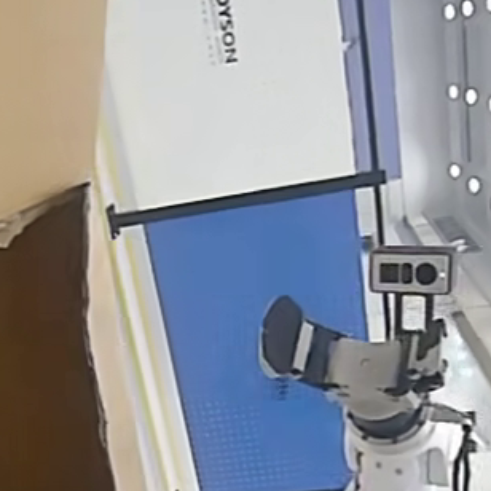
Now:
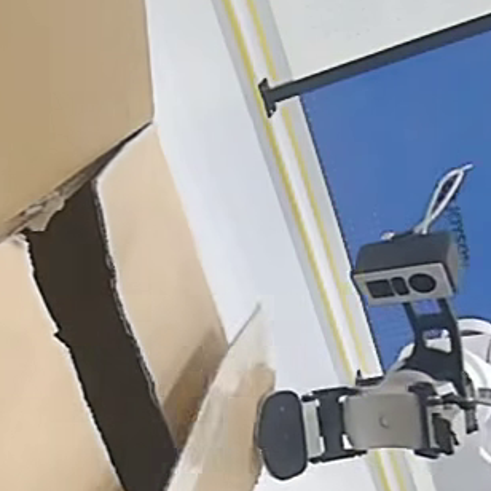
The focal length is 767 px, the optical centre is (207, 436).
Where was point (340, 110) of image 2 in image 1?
[180, 244]
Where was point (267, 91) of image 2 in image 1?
[113, 216]
